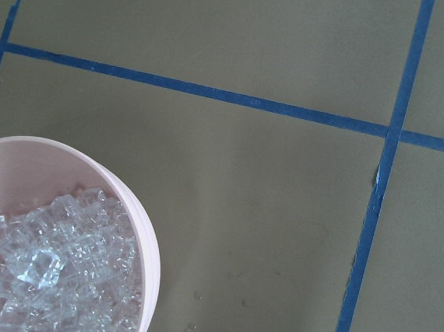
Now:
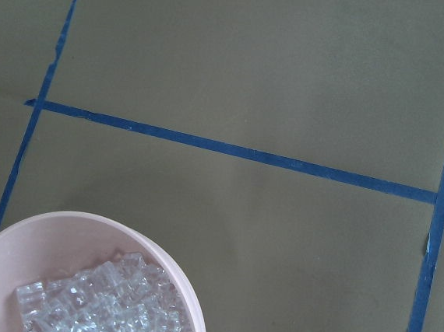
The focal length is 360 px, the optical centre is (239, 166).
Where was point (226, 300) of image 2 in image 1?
[185, 233]
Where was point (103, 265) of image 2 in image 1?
[63, 197]
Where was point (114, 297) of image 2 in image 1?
[73, 226]
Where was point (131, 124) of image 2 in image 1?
[93, 65]
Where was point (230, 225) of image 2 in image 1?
[190, 162]
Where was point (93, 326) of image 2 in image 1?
[51, 250]
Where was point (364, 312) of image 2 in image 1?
[315, 240]
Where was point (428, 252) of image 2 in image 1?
[377, 183]
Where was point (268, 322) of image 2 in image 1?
[224, 252]
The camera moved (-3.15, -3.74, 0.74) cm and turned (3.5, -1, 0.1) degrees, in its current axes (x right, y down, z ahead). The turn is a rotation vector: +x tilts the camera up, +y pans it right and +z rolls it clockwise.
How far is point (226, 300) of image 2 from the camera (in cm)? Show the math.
In image 1: (185, 233)
Lens distortion: small
Without the rotation = (185, 233) rotated by (-3.5, 1, -0.1) degrees = (191, 256)
Shift in y = 256 - 300 = -44 px
Pixels from centre = 256 - 166 = 90 px
Depth = (focal length * move down - pixels from centre * move ahead) / shift = (360 * (-3.74) - 90 * 0.74) / (-44) = (-1346.4 - 66.6) / (-44) = -1413 / (-44) = 32.1 cm
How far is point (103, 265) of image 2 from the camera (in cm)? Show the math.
In image 1: (63, 197)
Lens distortion: small
Without the rotation = (63, 197) rotated by (-3.5, 1, -0.1) degrees = (70, 219)
Shift in y = 219 - 265 = -46 px
Pixels from centre = 219 - 166 = 53 px
Depth = (focal length * move down - pixels from centre * move ahead) / shift = (360 * (-3.74) - 53 * 0.74) / (-46) = (-1346.4 - 39.22) / (-46) = -1385.62 / (-46) = 30.1 cm
